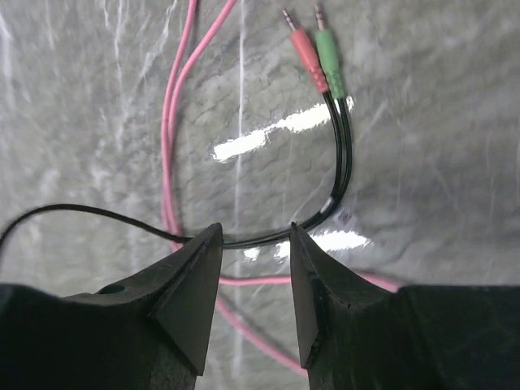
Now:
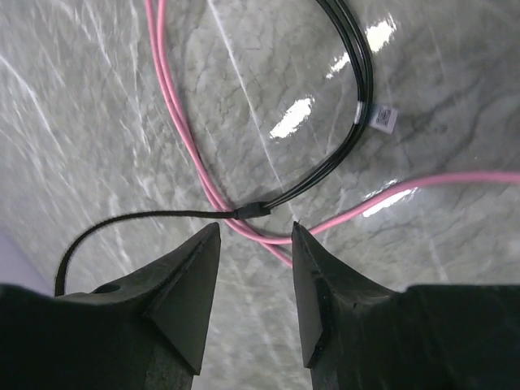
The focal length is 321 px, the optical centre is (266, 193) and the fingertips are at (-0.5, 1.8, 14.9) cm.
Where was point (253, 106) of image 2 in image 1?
[241, 159]
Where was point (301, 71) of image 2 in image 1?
[294, 152]
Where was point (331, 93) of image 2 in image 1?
[311, 180]
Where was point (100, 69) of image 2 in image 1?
[104, 56]
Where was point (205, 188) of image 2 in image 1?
[163, 206]
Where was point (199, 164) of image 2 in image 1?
[167, 182]
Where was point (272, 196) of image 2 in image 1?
[226, 238]
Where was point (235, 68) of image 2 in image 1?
[239, 123]
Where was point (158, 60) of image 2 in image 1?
[171, 82]
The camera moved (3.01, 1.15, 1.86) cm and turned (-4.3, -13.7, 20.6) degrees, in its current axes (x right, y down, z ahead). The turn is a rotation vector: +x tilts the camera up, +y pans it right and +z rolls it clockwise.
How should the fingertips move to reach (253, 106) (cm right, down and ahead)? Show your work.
Same point in image 1: (241, 159)
Lens distortion: small
Corrected for the turn = (241, 159) rotated by (4.3, 13.7, -20.6) degrees = (302, 132)
Parallax in x = 302 - 253 = 49 px
Pixels from centre = 302 - 266 = 36 px
Depth = (focal length * move right - pixels from centre * move ahead) / parallax = (321 * 3.01 - 36 * 1.86) / 49 = (966.21 - 66.96) / 49 = 899.25 / 49 = 18.4 cm
Right of the camera = (x - centre x) * depth / focal length = (253 - 266) * 18.4 / 321 = -0.7 cm
Down from the camera = (y - centre y) * depth / focal length = (106 - 193) * 18.4 / 321 = -5.0 cm
Offset = (right, down, depth) - fingertips = (-0.7, -5.0, 18.4) - (-0.5, 1.8, 14.9) = (-0.2, -6.8, 3.5) cm
Between the fingers? no
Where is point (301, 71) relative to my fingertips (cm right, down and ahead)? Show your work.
Same point in image 1: (294, 152)
Lens distortion: small
Corrected for the turn = (294, 152) rotated by (4.3, 13.7, -20.6) degrees = (352, 103)
Parallax in x = 352 - 301 = 51 px
Pixels from centre = 352 - 266 = 86 px
Depth = (focal length * move right - pixels from centre * move ahead) / parallax = (321 * 3.01 - 86 * 1.86) / 51 = (966.21 - 159.96) / 51 = 806.25 / 51 = 15.8 cm
Right of the camera = (x - centre x) * depth / focal length = (301 - 266) * 15.8 / 321 = 1.7 cm
Down from the camera = (y - centre y) * depth / focal length = (71 - 193) * 15.8 / 321 = -6.0 cm
Offset = (right, down, depth) - fingertips = (1.7, -6.0, 15.8) - (-0.5, 1.8, 14.9) = (2.2, -7.8, 0.9) cm
Between the fingers? no
